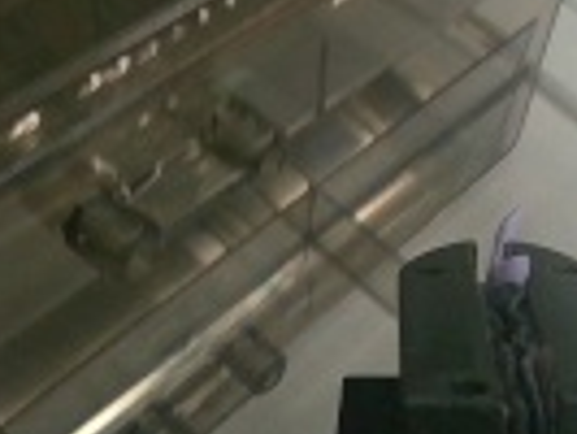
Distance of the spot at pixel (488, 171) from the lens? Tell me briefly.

From where the picture was taken, the spot at pixel (488, 171) is about 255 millimetres away.

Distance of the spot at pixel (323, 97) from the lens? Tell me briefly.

From where the picture was taken, the spot at pixel (323, 97) is about 166 millimetres away.

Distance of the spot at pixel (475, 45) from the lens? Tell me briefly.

From where the picture was taken, the spot at pixel (475, 45) is about 200 millimetres away.

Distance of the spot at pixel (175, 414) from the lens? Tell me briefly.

From where the picture was taken, the spot at pixel (175, 414) is about 194 millimetres away.

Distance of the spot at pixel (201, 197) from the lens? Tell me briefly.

From where the picture was taken, the spot at pixel (201, 197) is about 144 millimetres away.

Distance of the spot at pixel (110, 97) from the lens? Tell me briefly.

From where the picture was taken, the spot at pixel (110, 97) is about 129 millimetres away.

